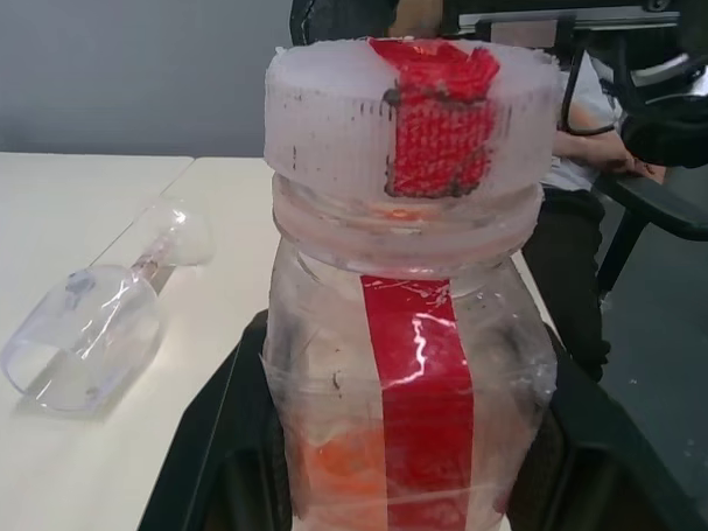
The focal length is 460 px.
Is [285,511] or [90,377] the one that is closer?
[285,511]

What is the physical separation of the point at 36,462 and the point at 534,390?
0.924 feet

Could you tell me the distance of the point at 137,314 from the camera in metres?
0.33

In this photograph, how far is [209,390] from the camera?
0.221 ft

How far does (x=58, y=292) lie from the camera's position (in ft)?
1.10

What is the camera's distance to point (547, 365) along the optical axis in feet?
0.21

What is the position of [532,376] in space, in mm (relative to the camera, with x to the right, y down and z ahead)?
(23, 15, 61)

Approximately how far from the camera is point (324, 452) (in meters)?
0.06

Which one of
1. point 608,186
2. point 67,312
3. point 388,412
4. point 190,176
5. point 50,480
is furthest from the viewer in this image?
point 608,186

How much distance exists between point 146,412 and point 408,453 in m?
0.25

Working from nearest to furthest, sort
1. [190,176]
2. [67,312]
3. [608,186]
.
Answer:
[67,312], [190,176], [608,186]

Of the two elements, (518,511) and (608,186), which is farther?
(608,186)

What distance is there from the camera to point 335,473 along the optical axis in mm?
65

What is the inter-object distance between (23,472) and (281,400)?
10.13 inches

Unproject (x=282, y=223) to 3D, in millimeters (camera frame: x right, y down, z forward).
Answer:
(-10, -6, 66)

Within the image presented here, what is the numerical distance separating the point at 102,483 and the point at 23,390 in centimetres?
9.6

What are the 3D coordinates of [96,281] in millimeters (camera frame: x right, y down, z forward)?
(-191, 12, 339)

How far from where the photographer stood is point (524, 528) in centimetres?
6.7

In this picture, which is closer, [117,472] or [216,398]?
[216,398]

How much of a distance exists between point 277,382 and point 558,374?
0.04 meters

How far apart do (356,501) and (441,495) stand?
1.2 cm

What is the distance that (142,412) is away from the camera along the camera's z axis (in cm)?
26.9

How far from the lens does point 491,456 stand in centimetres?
6.2
